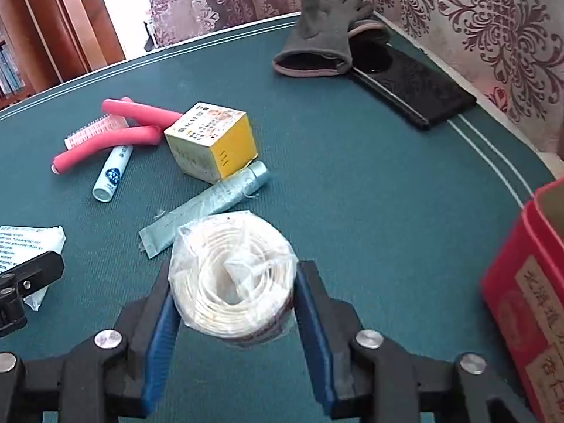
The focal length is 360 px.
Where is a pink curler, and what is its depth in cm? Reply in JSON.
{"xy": [138, 135], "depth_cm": 32.8}
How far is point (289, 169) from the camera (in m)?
0.279
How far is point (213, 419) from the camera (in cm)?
15.3
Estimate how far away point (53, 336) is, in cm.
20.9
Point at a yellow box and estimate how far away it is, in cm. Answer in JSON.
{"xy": [209, 142], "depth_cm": 25.3}
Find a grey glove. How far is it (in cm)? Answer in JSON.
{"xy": [333, 15], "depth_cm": 38.8}
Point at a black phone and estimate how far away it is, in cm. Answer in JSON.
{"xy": [424, 95], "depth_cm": 29.2}
